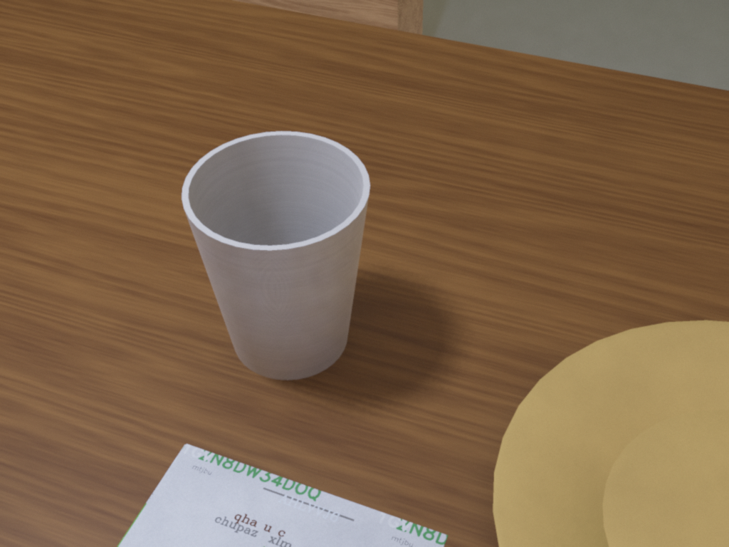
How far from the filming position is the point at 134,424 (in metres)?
0.498

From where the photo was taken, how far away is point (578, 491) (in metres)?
0.457

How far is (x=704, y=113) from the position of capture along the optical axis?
2.240ft

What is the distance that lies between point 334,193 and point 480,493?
16.4 cm

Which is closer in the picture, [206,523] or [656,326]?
[206,523]

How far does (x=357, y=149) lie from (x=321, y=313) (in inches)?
8.04

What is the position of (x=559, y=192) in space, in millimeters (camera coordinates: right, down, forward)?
(122, -50, 624)

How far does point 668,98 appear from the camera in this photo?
69.6 centimetres

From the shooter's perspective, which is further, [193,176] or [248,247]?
[193,176]

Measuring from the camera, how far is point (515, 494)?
449 millimetres

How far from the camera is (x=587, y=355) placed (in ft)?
1.663

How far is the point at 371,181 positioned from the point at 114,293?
0.176 m

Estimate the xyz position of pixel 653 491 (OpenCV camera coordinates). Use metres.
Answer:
(0.133, 0.101, 0.461)

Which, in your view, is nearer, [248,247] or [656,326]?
[248,247]

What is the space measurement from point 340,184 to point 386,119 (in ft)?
0.643

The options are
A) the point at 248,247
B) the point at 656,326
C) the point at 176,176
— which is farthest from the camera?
the point at 176,176

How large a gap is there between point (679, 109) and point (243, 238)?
33.7cm

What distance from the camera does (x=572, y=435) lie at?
47.6 cm

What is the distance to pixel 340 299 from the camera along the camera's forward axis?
1.596ft

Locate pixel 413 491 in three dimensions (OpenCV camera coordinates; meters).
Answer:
(0.023, 0.102, 0.468)

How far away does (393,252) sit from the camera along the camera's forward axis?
1.924ft

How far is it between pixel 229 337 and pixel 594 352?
19.3cm

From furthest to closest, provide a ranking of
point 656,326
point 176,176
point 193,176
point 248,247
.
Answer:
point 176,176, point 656,326, point 193,176, point 248,247
